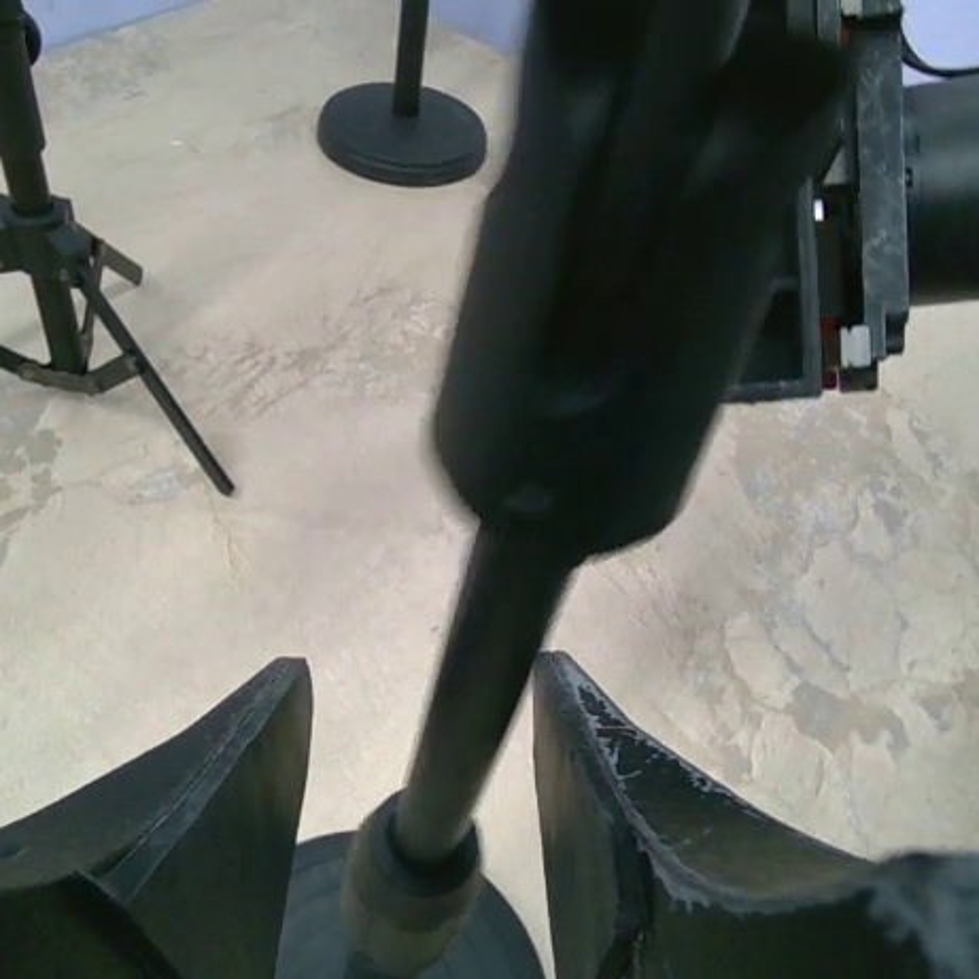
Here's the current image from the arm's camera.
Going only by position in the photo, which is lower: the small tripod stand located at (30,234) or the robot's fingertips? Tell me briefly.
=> The robot's fingertips are lower in the photo.
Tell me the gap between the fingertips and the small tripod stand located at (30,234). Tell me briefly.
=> roughly 27.4 cm
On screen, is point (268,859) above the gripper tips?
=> no
